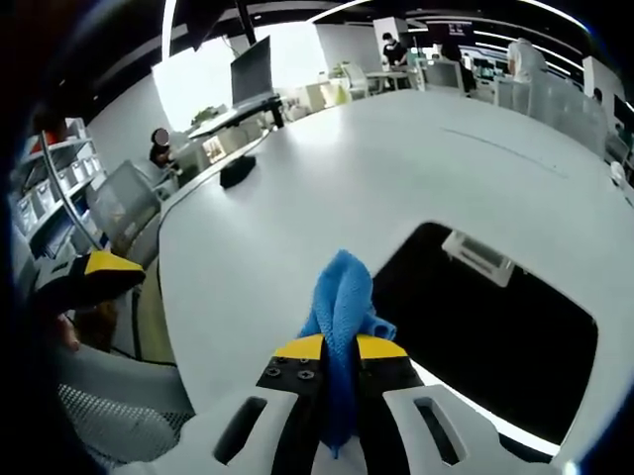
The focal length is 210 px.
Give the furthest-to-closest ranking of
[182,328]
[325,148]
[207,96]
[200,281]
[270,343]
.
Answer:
[207,96]
[325,148]
[200,281]
[182,328]
[270,343]

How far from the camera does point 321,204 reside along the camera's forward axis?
241 millimetres

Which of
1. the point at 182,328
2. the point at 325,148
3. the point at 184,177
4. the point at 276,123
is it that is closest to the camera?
the point at 182,328

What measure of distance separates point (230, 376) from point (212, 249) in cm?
16.0

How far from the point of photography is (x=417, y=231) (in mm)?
176

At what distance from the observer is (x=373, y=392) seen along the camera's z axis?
6.1 centimetres

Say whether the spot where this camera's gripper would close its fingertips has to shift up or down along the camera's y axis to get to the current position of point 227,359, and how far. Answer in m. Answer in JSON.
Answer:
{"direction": "down", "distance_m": 0.039}

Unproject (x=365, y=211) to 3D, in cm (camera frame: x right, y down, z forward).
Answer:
(3.7, -3.3, 21.6)

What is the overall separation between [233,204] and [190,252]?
10.2 cm

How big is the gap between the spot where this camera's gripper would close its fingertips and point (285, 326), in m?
0.05

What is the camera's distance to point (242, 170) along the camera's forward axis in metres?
0.36

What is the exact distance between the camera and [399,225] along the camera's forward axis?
0.19 m

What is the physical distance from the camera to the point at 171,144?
5.201ft

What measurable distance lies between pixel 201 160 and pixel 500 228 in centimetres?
206.2

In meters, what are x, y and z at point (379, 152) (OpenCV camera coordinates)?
(0.080, -0.143, 0.305)

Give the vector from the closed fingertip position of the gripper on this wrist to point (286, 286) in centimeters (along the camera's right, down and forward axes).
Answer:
(-4.8, -1.8, 4.6)

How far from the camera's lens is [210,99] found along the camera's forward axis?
2.63m

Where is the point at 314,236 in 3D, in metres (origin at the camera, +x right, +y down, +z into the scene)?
(-0.015, -0.006, 0.208)

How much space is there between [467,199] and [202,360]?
311mm

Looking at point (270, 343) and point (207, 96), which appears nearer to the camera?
point (270, 343)

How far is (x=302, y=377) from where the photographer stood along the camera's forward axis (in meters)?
0.07

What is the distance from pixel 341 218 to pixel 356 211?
0.059 ft

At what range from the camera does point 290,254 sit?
198 mm

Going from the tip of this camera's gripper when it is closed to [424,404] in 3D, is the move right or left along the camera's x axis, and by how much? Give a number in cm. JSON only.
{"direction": "right", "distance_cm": 2.2}

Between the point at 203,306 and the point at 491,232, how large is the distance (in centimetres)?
29.5

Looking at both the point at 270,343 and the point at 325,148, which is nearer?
the point at 270,343

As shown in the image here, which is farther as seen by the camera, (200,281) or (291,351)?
(200,281)
